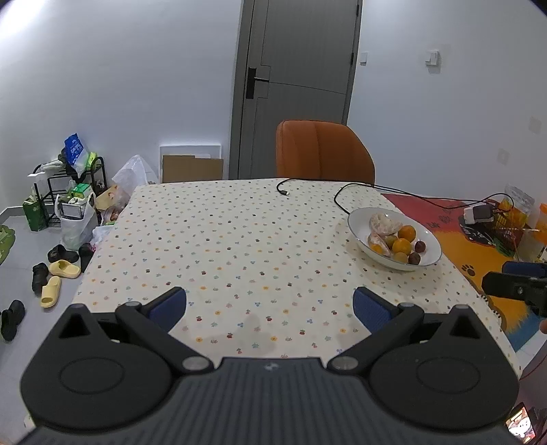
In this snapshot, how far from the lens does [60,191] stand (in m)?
1.517

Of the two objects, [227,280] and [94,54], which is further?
[94,54]

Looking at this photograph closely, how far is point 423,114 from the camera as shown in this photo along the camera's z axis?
41.12 inches

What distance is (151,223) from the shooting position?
46.5 centimetres

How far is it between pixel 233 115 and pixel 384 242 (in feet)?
5.005

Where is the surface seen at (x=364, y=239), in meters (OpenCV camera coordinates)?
(0.187, 0.020, 0.484)

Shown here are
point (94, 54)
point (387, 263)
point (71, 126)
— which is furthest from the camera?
point (71, 126)

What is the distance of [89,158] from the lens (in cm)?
143.8

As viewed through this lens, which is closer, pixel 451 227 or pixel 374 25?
pixel 451 227

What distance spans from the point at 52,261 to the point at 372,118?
2.345 m

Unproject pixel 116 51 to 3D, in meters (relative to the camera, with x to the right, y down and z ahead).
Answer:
(-1.069, -1.226, 1.189)

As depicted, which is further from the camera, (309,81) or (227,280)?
(309,81)

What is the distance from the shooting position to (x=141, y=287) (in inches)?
12.84

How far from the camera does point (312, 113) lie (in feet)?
5.740

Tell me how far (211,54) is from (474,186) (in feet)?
5.581

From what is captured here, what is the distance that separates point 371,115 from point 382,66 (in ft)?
1.178

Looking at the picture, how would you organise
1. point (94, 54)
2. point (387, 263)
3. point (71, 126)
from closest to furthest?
point (387, 263) → point (94, 54) → point (71, 126)

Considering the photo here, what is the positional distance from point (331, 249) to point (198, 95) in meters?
1.556

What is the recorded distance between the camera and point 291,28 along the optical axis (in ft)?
4.515

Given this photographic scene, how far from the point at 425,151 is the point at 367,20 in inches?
45.44

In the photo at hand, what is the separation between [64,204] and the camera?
128.6cm

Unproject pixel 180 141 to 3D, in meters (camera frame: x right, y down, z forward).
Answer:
(-0.647, -0.624, 1.667)

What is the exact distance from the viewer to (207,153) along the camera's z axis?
1739 millimetres
